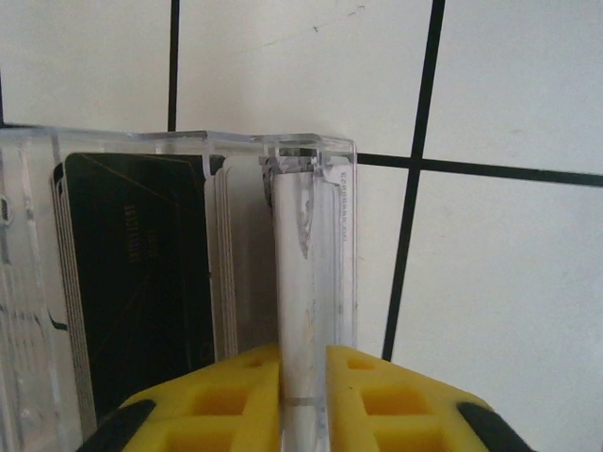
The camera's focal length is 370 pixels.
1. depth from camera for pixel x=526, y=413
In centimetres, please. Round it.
13cm.
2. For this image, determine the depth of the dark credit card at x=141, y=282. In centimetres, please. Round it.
9cm.
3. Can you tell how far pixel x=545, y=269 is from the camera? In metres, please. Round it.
0.12m.
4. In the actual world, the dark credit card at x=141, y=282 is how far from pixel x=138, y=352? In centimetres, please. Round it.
2cm.
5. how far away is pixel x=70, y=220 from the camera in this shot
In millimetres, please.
79mm.
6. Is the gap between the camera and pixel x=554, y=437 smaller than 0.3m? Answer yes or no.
Yes.
